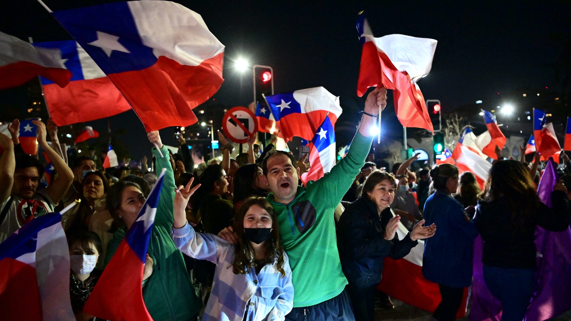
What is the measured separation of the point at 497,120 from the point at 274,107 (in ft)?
171

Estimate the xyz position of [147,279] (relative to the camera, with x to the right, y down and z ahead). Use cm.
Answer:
(-99, 86, 288)

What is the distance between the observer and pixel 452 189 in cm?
470

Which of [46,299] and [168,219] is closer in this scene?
[46,299]

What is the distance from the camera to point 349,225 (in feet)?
12.0

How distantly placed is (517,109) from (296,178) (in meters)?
50.8

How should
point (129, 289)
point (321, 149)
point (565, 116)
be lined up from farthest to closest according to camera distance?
point (565, 116) > point (321, 149) > point (129, 289)

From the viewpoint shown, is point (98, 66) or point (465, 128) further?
point (465, 128)

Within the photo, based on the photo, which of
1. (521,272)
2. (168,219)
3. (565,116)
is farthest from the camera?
(565,116)

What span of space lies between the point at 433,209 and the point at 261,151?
22.3 ft

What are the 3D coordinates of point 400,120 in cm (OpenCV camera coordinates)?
(113, -40, 391)

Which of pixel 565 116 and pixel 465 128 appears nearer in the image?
pixel 465 128

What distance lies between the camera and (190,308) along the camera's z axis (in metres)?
2.95

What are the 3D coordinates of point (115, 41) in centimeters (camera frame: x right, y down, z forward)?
(-147, -103, 345)

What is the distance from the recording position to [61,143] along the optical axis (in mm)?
5727

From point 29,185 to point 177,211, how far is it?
2.15 m

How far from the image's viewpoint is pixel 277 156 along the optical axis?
10.7 ft

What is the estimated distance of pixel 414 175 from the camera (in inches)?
388

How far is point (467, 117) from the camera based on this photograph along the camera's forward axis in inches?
1969

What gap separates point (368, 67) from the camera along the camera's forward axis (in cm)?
371

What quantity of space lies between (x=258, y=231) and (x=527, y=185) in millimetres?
2833

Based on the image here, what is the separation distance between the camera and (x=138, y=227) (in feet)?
8.41
